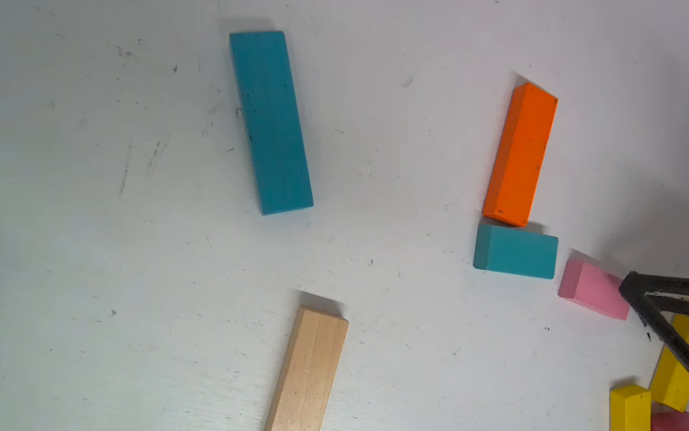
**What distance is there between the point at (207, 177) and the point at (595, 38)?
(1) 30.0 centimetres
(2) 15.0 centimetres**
(1)

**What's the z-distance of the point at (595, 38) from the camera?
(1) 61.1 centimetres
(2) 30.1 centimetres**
(2)

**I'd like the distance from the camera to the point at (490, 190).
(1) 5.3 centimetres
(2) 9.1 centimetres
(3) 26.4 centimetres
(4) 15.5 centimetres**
(3)

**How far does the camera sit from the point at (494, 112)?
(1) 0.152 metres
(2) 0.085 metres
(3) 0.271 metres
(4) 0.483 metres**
(3)

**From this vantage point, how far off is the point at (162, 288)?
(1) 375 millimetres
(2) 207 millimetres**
(2)

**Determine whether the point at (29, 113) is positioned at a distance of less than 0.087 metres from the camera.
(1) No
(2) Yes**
(1)

